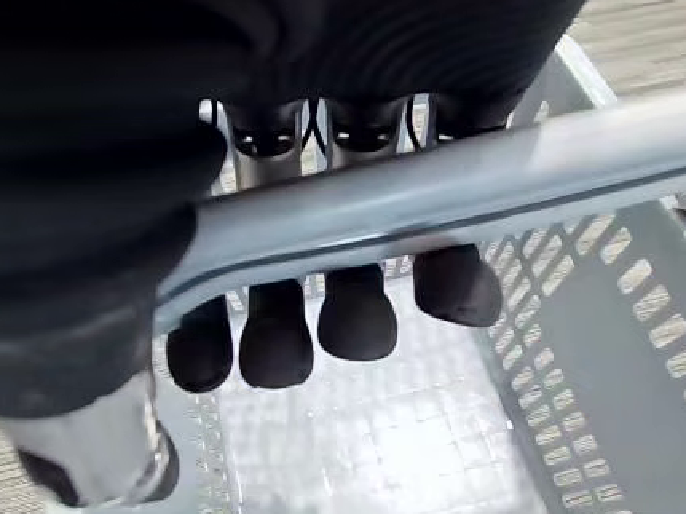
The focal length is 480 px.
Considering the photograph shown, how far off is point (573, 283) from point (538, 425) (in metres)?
0.111

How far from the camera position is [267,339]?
0.112 meters

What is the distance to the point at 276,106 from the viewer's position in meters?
0.086

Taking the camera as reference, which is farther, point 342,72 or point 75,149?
point 342,72

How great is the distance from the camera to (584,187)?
9.2 centimetres

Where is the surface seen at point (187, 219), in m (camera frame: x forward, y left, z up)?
(0.063, 0.021, 0.005)

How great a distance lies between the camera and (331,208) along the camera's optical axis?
0.265 feet

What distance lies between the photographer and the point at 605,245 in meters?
0.228

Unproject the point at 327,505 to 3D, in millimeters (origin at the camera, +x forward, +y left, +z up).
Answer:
(298, 9, -161)

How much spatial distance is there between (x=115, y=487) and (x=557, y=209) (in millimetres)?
95

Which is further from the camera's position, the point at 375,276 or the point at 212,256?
the point at 375,276

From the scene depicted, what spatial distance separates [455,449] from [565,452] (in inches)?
2.51

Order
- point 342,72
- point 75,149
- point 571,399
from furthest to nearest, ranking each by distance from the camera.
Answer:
point 571,399 → point 342,72 → point 75,149

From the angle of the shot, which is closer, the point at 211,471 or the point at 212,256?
the point at 212,256

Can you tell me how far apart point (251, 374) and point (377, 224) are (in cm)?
5.3

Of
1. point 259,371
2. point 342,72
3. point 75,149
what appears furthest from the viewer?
point 259,371

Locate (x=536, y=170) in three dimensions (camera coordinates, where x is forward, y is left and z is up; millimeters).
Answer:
(86, -31, 14)

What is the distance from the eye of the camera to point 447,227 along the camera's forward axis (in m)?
0.092

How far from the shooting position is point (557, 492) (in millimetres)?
305

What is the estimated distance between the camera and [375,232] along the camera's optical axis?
0.085 meters

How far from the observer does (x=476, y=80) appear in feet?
0.277

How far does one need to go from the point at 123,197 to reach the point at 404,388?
1.046ft
